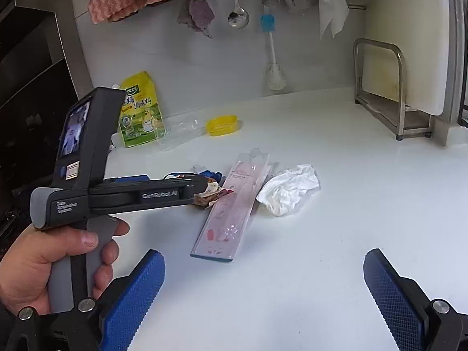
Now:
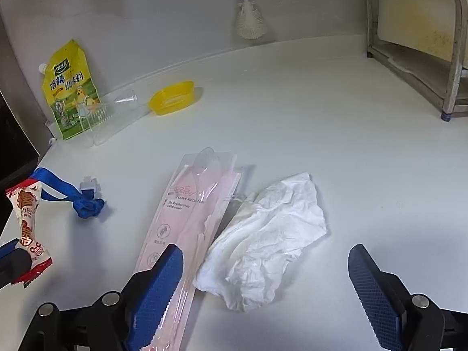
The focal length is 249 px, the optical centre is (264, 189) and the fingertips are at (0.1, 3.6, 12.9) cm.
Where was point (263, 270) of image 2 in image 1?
[289, 194]
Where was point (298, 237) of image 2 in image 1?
[305, 185]
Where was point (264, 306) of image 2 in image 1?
[290, 212]
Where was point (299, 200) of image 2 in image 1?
[306, 172]
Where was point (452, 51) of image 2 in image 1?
[398, 95]
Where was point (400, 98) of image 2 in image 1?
[371, 128]
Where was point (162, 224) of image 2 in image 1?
[230, 184]
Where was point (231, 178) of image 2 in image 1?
[266, 168]
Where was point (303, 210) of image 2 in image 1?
[308, 176]
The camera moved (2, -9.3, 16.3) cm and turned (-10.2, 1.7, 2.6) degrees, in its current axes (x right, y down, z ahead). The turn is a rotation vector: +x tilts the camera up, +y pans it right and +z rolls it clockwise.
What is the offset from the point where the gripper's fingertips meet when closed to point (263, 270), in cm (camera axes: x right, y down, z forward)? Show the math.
Match in image 1: (289, 194)
Lens distortion: small
With the camera's turn undone = (289, 194) rotated by (10.2, -1.7, -2.6) degrees = (281, 148)
Shift in y = 148 - 270 = -122 px
Pixels from centre = 148 - 189 = -41 px
Depth = (focal length * move down - pixels from centre * move ahead) / shift = (249 * (-9.3) - (-41) * 16.3) / (-122) = (-2315.7 - (-668.3)) / (-122) = -1647.4 / (-122) = 13.5 cm
Right of the camera = (x - centre x) * depth / focal length = (263 - 264) * 13.5 / 249 = -0.1 cm
Down from the camera = (y - centre y) * depth / focal length = (270 - 189) * 13.5 / 249 = 4.4 cm
Offset = (right, down, depth) - fingertips = (-0.1, 4.4, 13.5) - (0.1, 3.6, 12.9) = (-0.2, 0.8, 0.6) cm
Would closing now pinch that exact spot? maybe
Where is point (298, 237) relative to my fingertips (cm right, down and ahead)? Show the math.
Match in image 1: (305, 185)
Lens distortion: small
With the camera's turn undone = (305, 185) rotated by (10.2, -1.7, -2.6) degrees = (297, 138)
Shift in y = 138 - 237 = -99 px
Pixels from centre = 138 - 189 = -51 px
Depth = (focal length * move down - pixels from centre * move ahead) / shift = (249 * (-9.3) - (-51) * 16.3) / (-99) = (-2315.7 - (-831.3)) / (-99) = -1484.4 / (-99) = 15.0 cm
Right of the camera = (x - centre x) * depth / focal length = (298 - 264) * 15.0 / 249 = 2.0 cm
Down from the camera = (y - centre y) * depth / focal length = (237 - 189) * 15.0 / 249 = 2.9 cm
Offset = (right, down, depth) - fingertips = (2.0, 2.9, 15.0) - (0.1, 3.6, 12.9) = (1.9, -0.7, 2.1) cm
Would closing now pinch that exact spot? no
